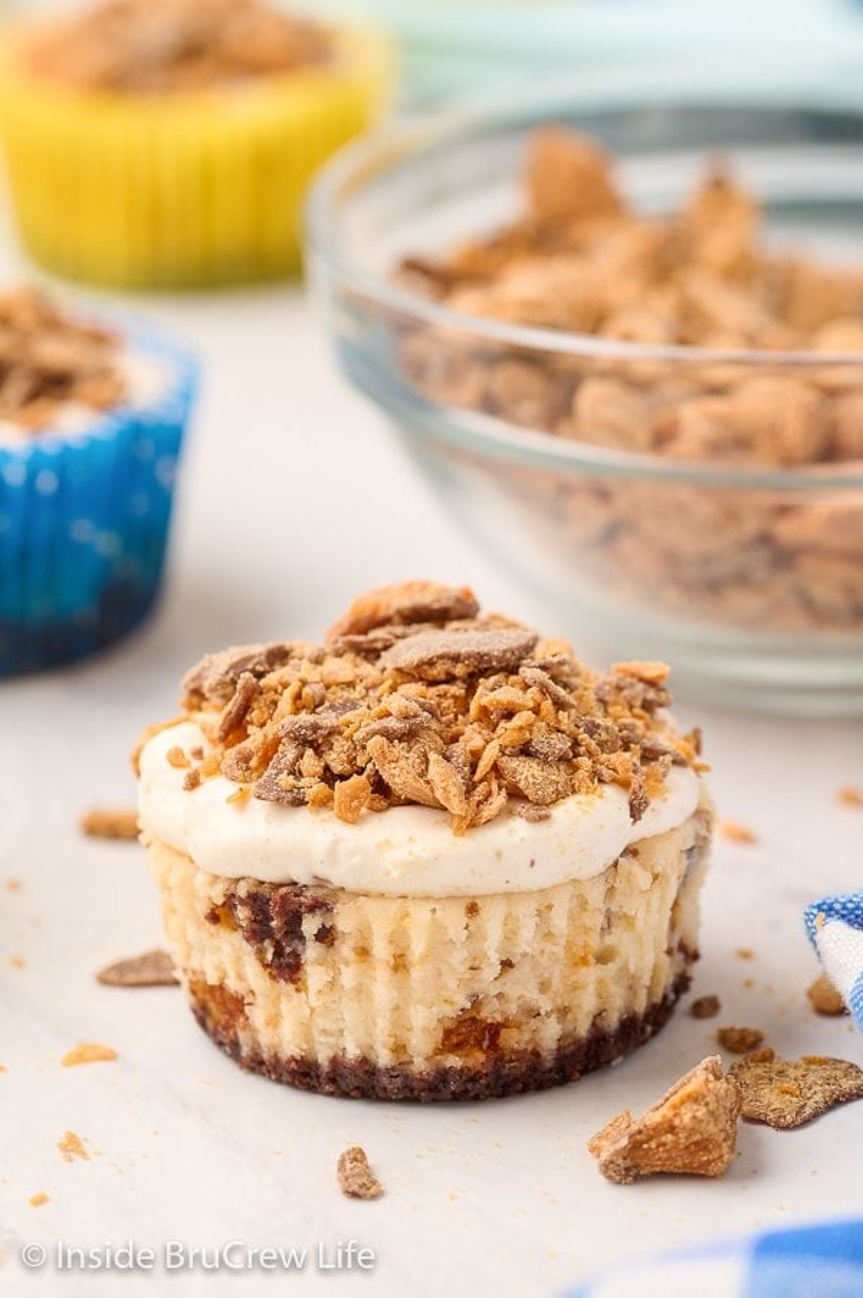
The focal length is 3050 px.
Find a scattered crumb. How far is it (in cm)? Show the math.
Location: (675, 1130)
Edge pixels: (600, 1169), (740, 1095)
Size in pixels = sqrt((740 - 600)^2 + (1169 - 1095)^2) = 158 px
True size: about 1.8 cm
Depth = focal length * true size / size in pixels = 3050 * 1.8 / 158 = 34.7 cm
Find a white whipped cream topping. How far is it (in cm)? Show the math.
Location: (393, 835)
Edge pixels: (143, 822), (682, 822)
Size in pixels = 682 - 143 = 539 px
True size: about 6.4 cm
Depth = focal length * true size / size in pixels = 3050 * 6.4 / 539 = 36.2 cm
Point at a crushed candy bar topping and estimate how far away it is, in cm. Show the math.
Location: (432, 715)
Edge pixels: (186, 707), (695, 733)
Size in pixels = sqrt((695 - 186)^2 + (733 - 707)^2) = 510 px
True size: about 6.3 cm
Depth = focal length * true size / size in pixels = 3050 * 6.3 / 510 = 37.7 cm
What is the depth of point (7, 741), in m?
0.47
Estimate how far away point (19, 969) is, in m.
0.41
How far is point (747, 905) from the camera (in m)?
0.42
